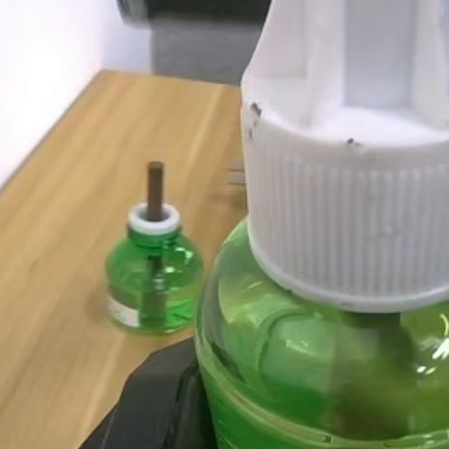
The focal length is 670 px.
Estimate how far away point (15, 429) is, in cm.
24.8
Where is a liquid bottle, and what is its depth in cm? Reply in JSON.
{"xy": [374, 323], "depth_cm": 6.7}
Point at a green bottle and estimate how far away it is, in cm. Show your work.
Position in the image: (153, 266)
Edges: (154, 163), (154, 333)
Size in the image = 333 - 163 = 170 px
Physical size ≈ 7.6 cm
Distance from the camera = focal length × physical size / size in the image = 670 × 7.6 / 170 = 30.0 cm
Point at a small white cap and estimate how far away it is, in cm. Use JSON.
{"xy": [382, 81], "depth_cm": 5.8}
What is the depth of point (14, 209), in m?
0.371
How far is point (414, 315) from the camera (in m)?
0.067
